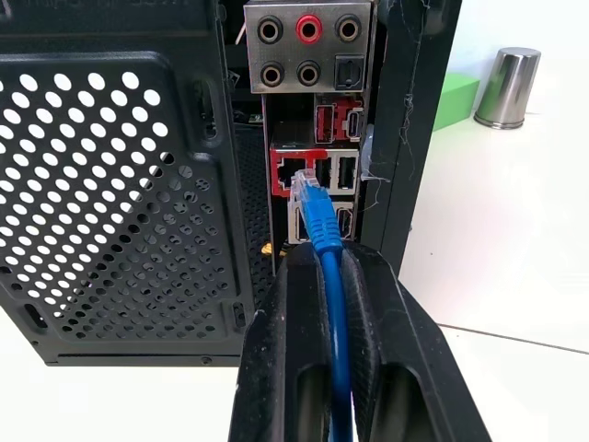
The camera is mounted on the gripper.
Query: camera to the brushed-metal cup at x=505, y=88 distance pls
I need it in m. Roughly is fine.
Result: about 0.44 metres
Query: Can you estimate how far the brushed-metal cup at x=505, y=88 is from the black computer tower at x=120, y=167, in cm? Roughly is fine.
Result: about 47 centimetres
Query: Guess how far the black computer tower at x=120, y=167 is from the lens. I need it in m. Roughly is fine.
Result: about 0.13 metres
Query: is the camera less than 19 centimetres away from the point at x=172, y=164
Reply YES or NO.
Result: YES
